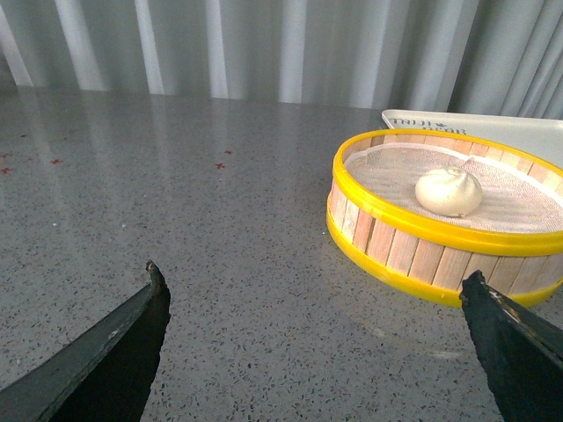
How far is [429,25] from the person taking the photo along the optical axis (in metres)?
0.660

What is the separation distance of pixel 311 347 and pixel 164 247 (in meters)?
0.155

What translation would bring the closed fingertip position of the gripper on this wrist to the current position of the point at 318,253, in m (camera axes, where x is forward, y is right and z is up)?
(0.207, 0.024, -0.011)

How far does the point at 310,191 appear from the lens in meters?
0.408

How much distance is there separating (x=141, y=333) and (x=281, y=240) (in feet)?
0.799

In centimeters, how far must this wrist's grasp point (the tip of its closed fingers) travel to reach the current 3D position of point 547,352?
5.5

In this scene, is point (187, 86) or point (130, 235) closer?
point (130, 235)

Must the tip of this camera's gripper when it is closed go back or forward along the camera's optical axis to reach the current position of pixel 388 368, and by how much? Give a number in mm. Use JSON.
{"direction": "forward", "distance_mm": 112}

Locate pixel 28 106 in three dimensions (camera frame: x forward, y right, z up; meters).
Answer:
(0.652, -0.474, 0.206)

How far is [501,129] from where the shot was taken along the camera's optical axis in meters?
0.670

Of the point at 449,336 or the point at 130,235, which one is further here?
the point at 130,235

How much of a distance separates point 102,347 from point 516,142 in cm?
72.0

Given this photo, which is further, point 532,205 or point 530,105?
point 530,105

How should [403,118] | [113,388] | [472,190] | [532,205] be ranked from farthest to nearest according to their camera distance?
[403,118] > [532,205] > [472,190] > [113,388]

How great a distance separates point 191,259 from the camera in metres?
0.293

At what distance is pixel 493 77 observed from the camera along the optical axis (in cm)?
68.9

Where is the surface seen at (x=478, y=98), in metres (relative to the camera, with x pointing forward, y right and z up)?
(0.719, 0.409, 0.245)

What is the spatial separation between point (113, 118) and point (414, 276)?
57.3 centimetres

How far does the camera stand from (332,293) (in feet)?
0.879

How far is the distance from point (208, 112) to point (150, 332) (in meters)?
0.643

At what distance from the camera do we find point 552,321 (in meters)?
0.256

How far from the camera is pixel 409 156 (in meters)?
0.408

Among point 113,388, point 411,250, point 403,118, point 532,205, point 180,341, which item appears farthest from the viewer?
point 403,118

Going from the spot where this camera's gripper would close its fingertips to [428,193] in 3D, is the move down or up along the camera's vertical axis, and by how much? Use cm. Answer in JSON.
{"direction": "up", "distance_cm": 4.2}

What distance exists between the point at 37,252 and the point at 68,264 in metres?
0.034

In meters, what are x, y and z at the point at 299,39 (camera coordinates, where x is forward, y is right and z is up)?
(0.670, 0.035, 0.340)

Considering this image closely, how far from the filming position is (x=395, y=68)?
0.702 metres
